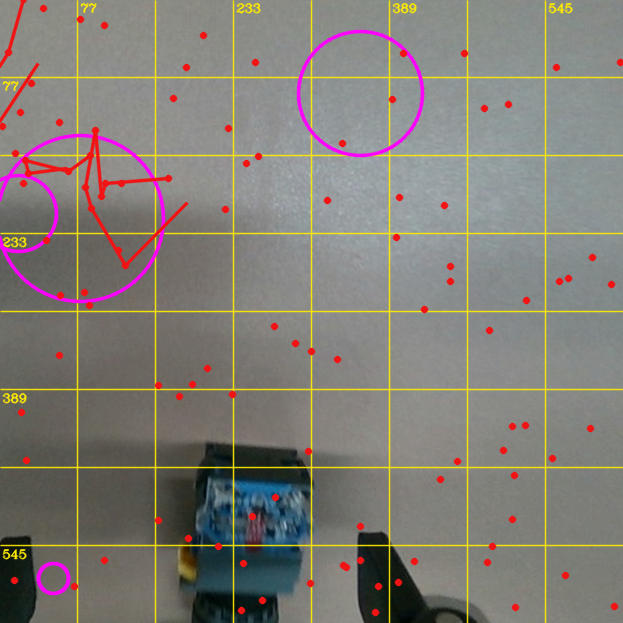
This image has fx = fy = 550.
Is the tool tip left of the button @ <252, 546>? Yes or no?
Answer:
yes
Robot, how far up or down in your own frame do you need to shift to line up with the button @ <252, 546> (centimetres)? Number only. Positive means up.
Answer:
-0.3
